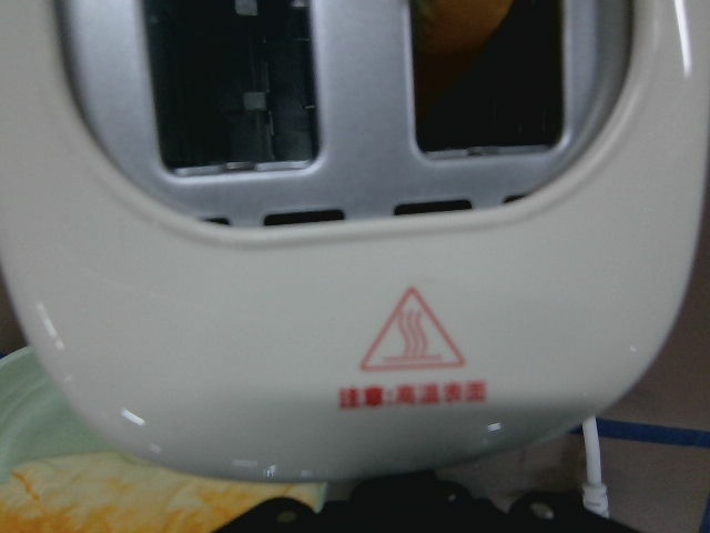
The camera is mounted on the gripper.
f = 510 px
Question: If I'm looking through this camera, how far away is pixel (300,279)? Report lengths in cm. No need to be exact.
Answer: 8 centimetres

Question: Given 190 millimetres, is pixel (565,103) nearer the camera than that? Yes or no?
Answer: yes

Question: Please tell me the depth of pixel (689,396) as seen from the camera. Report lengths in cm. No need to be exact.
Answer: 27 centimetres

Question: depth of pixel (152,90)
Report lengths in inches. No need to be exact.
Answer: 3 inches

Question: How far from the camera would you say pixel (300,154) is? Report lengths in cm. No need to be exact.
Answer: 10 centimetres

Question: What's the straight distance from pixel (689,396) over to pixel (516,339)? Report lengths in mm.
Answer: 244 millimetres

